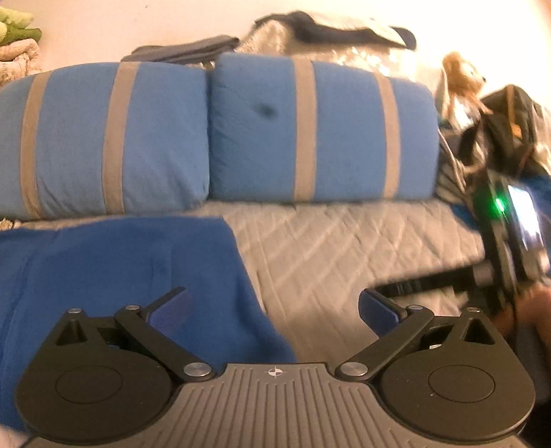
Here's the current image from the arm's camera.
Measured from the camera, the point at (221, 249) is 31 centimeters away.
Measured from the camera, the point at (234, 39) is 54 centimeters away.
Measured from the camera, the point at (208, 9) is 60 centimeters away.
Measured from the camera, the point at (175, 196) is 47 centimeters away.
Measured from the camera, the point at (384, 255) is 44 centimeters away.
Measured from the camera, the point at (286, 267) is 40 centimeters away.
